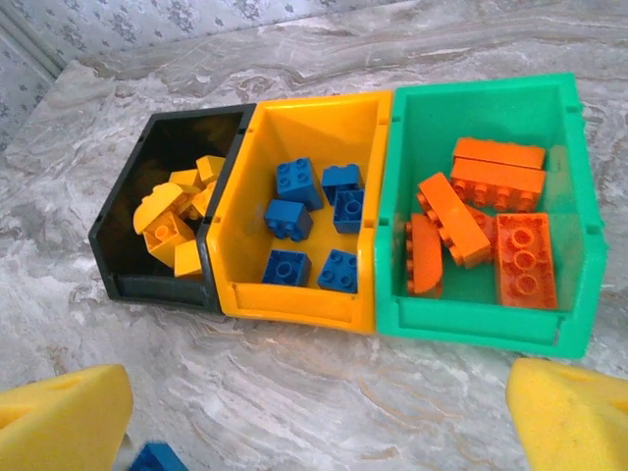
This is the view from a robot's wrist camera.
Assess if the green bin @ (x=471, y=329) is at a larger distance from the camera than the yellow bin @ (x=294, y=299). No.
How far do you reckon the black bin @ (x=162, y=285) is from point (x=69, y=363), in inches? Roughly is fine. 5 in.
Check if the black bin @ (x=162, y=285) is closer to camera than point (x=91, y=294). Yes.
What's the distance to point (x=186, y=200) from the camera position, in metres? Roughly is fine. 0.36 m.
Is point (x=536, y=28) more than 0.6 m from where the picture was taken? No.
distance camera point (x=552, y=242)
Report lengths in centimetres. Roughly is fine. 25 cm.
